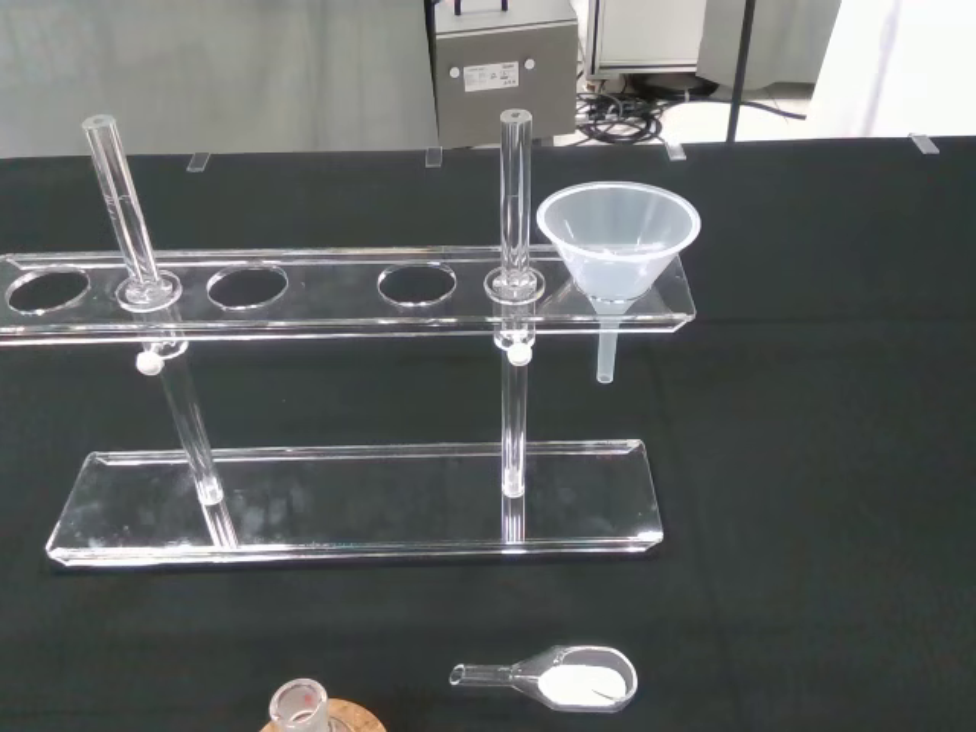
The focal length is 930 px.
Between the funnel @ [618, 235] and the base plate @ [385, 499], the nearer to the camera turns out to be the funnel.
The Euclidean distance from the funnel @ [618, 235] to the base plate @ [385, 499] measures 248 millimeters.
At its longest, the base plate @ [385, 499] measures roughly 406 millimeters.
